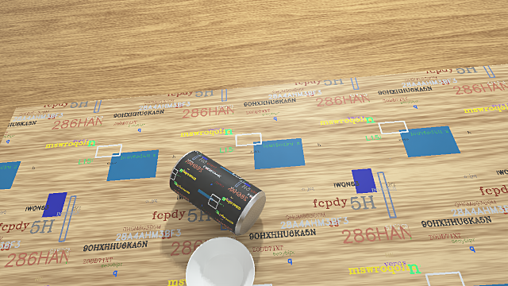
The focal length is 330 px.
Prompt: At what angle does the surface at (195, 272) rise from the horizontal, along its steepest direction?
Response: 51 degrees.

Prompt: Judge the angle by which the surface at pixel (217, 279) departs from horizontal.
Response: 0 degrees.

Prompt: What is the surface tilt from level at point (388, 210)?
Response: 0 degrees.

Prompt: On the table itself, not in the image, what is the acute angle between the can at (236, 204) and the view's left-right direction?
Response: 36 degrees.

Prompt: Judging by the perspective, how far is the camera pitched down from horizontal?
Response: 57 degrees.

